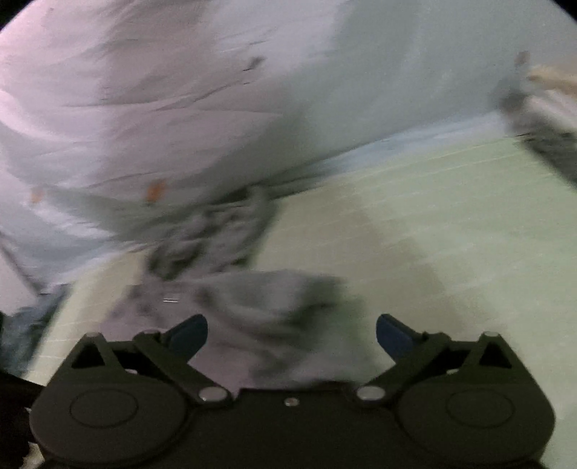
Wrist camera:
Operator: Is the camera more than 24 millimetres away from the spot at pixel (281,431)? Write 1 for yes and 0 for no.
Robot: 1
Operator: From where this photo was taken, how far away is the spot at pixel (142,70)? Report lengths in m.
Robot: Its depth is about 0.335 metres.
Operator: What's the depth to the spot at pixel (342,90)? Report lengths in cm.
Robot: Around 36.1 centimetres.
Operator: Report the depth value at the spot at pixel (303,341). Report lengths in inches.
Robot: 8.8 inches, roughly.
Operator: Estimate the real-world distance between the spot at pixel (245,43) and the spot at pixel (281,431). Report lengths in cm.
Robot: 45.3 centimetres or so.
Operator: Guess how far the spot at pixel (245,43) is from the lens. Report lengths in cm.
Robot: 31.6 centimetres.
